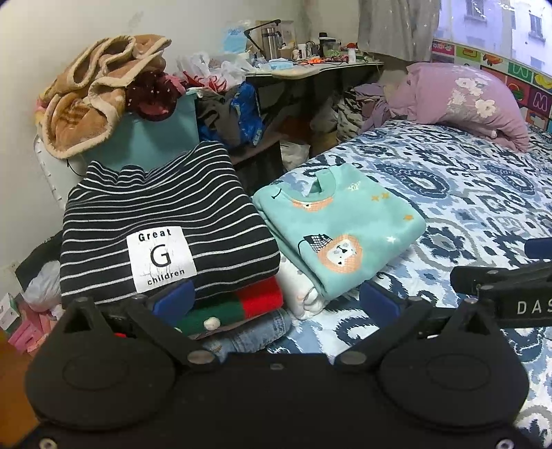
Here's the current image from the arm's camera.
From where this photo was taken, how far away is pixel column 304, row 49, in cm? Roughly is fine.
Estimated at 150 cm.
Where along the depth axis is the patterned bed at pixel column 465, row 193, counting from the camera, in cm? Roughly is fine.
52 cm or so.
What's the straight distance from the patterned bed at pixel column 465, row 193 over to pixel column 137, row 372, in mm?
About 701 mm.
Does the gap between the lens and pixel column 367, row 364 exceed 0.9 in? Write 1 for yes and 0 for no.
1
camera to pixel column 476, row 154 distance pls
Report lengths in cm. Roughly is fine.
Roughly 70 cm from the viewpoint.
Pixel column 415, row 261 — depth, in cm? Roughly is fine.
I'd estimate 38 cm.
